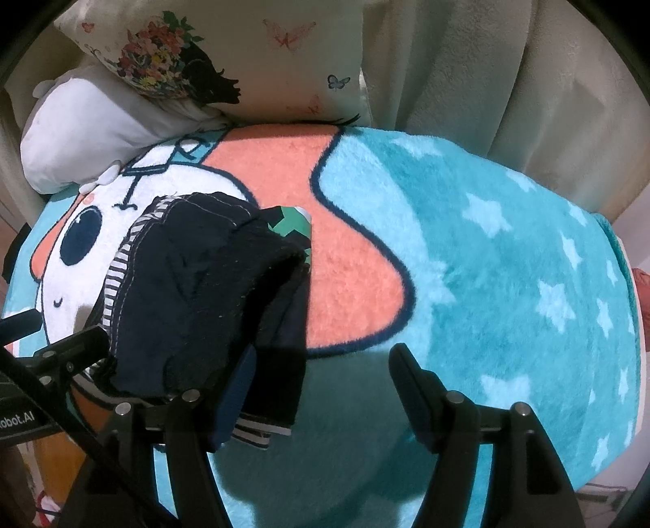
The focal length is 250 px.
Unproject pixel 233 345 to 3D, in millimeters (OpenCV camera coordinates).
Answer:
(-40, 30, 108)

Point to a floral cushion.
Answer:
(171,61)

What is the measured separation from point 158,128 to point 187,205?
21.9cm

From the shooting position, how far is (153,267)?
0.392ft

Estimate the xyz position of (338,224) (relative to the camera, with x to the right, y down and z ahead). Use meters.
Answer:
(0.013, -0.043, 0.191)

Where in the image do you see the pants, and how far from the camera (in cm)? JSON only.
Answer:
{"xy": [195, 297], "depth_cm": 11.8}

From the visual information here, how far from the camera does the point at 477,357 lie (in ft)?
0.47

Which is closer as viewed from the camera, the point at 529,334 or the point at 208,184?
the point at 529,334

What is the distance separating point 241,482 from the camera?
0.365ft

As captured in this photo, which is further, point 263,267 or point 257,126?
point 257,126

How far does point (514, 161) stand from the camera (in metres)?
0.25

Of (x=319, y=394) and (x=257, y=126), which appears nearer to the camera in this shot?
(x=319, y=394)

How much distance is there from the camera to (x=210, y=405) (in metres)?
0.07

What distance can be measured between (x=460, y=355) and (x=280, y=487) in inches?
5.69

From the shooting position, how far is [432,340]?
5.96 inches

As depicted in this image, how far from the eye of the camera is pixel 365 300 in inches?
6.52

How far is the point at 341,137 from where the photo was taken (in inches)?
9.23

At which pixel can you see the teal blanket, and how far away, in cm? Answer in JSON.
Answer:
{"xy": [508, 284], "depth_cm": 16.6}

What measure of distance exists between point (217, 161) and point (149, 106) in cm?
15.1

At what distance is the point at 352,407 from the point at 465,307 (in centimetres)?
10.7
